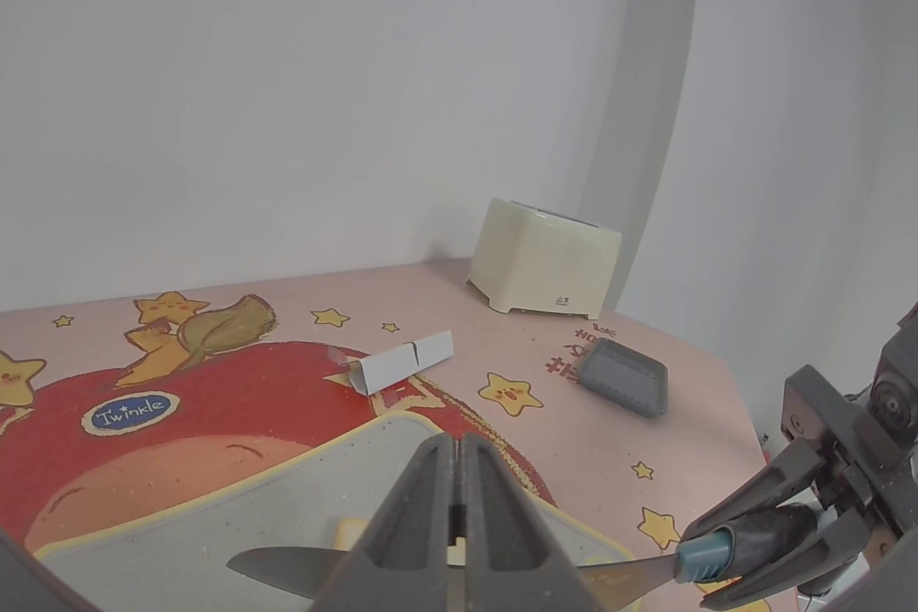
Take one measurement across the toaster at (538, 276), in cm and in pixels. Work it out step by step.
Physical span ≈ 15.0 cm
Opposite edges: (529, 311), (556, 215)
Apparent span = √((556 − 529)² + (311 − 215)²) = 100 px
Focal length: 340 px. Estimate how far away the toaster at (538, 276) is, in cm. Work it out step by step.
Distance from the camera = focal length × physical span ÷ apparent span = 340 × 15.0 ÷ 100 = 51.0 cm
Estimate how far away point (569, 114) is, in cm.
91.6
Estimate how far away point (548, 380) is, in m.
0.339
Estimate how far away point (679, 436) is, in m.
0.279
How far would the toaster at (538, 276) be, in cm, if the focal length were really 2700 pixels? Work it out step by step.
Distance from the camera = focal length × physical span ÷ apparent span = 2700 × 15.0 ÷ 100 = 405.0 cm
